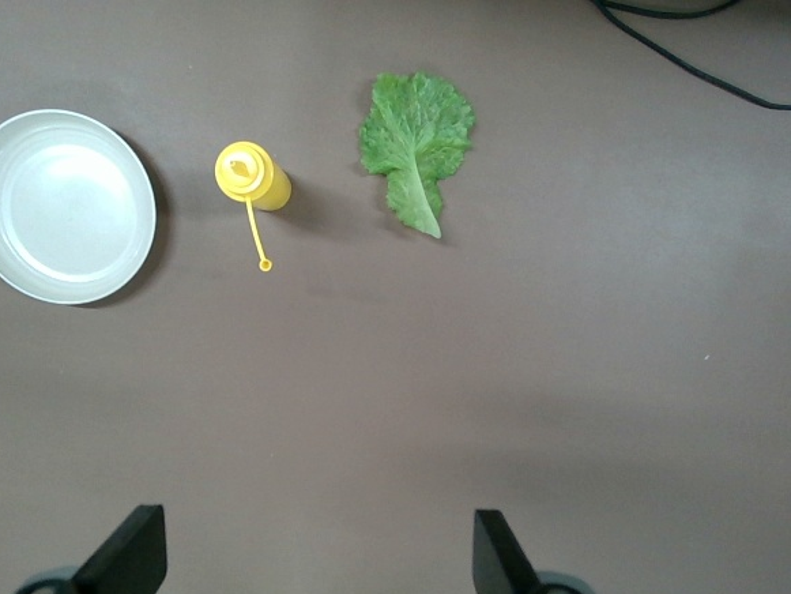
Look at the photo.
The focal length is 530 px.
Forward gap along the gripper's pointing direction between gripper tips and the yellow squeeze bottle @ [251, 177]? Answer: 27.5 centimetres.
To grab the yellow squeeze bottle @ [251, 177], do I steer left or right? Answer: Left.
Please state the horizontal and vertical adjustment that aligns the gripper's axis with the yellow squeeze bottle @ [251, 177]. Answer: Left by 7.2 centimetres and up by 14.9 centimetres.
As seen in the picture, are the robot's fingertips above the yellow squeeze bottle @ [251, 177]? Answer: No.
